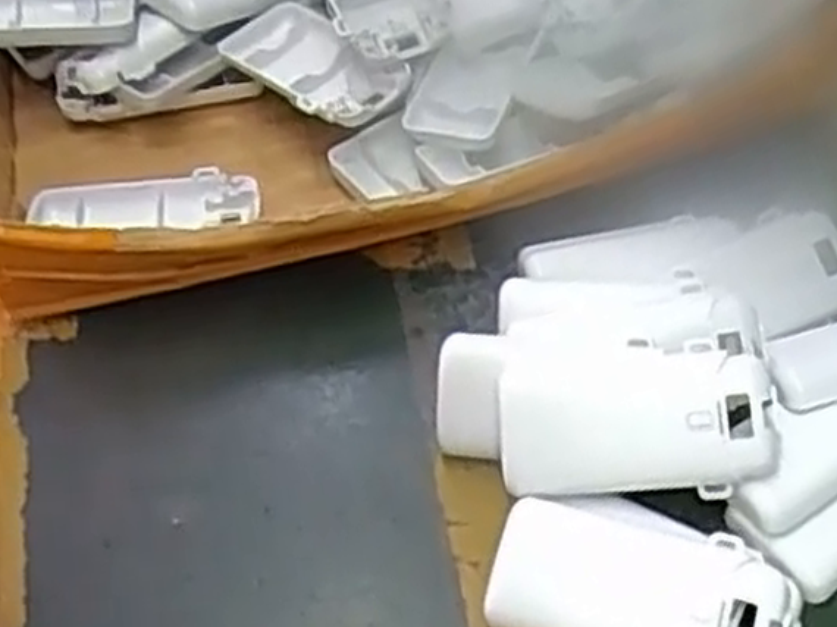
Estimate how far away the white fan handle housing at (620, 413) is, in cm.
39.3
